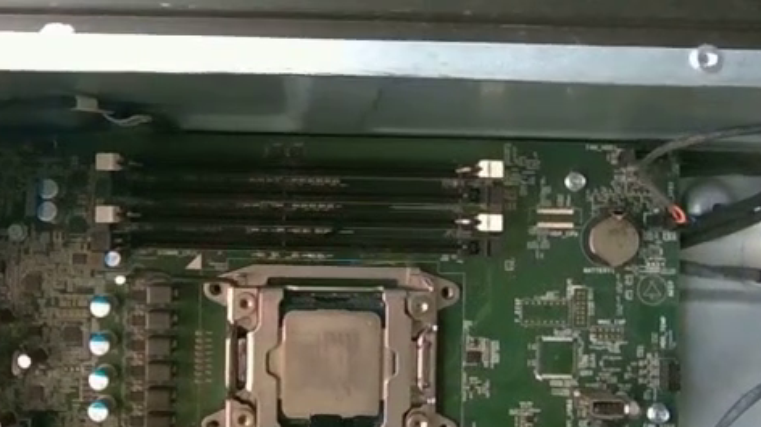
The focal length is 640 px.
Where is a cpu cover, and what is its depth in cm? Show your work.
Position in the image: (415, 350)
Endpoints: (224, 358), (434, 362)
Span in the image = sqrt((434 - 224)^2 + (362 - 358)^2) = 210 px
Physical span ≈ 8.3 cm
Depth = focal length * physical span / span in the image = 640 * 8.3 / 210 = 25.3 cm
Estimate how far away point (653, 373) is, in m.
0.260
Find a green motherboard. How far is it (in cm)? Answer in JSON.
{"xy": [561, 334], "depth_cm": 26.0}
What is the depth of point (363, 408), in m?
0.250
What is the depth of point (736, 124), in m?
0.221
